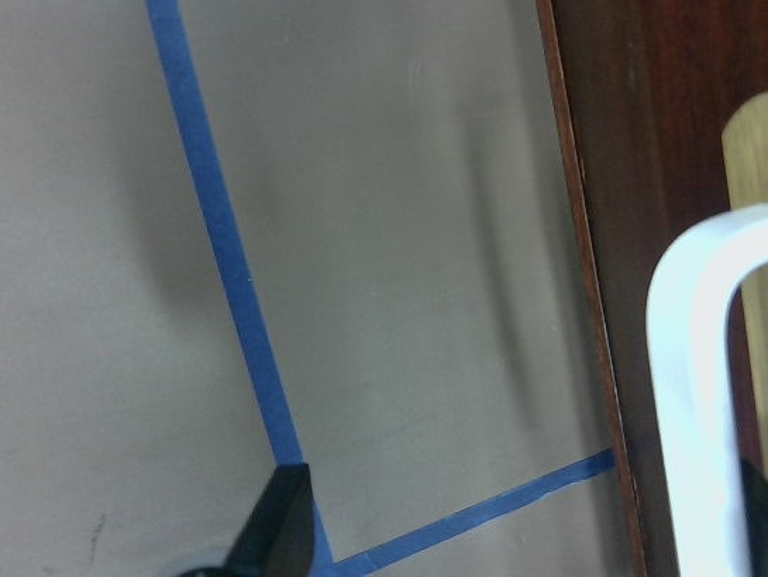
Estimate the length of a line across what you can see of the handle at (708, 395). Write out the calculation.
True size ≈ 7.5 cm
Edges: (675, 546), (750, 206)
Apparent size = √((750 - 675)² + (546 - 206)²) = 348 px
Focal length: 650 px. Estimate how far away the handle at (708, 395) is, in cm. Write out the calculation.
Depth = focal length · true size / apparent size = 650 · 7.5 / 348 = 14.0 cm
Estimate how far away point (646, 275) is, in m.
0.233
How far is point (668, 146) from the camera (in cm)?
19.8
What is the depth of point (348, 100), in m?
0.249
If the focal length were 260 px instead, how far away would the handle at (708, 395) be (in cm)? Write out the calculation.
Depth = focal length · true size / apparent size = 260 · 7.5 / 348 = 5.6 cm
